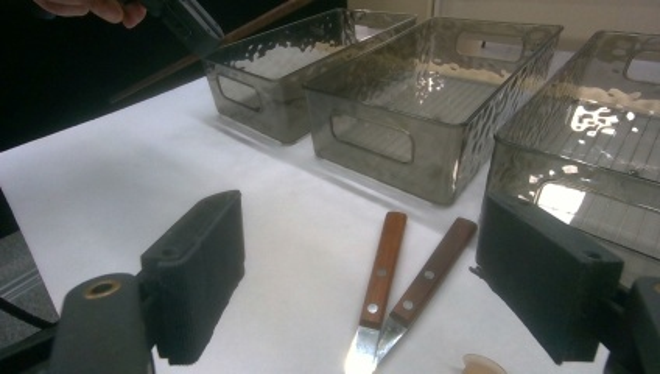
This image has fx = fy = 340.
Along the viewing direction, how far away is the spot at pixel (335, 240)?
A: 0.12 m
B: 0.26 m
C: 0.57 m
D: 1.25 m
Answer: B
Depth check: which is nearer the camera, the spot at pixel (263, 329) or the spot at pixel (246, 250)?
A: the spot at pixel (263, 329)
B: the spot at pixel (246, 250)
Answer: A
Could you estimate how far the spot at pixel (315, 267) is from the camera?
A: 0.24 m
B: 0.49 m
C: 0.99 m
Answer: A
